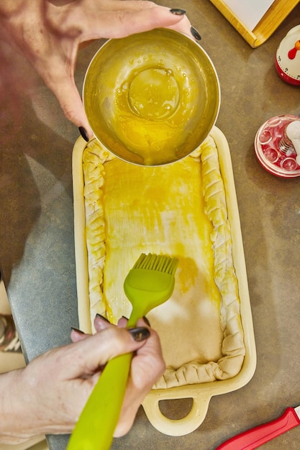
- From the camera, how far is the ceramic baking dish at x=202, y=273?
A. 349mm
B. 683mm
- B
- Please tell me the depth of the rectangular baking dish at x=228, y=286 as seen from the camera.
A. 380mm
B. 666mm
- B
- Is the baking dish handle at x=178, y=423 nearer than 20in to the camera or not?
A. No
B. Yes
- A
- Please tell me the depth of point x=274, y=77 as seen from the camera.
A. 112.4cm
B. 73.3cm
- B
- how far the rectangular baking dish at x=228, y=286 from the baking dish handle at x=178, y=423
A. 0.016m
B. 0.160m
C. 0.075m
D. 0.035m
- B
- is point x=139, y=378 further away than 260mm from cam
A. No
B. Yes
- B
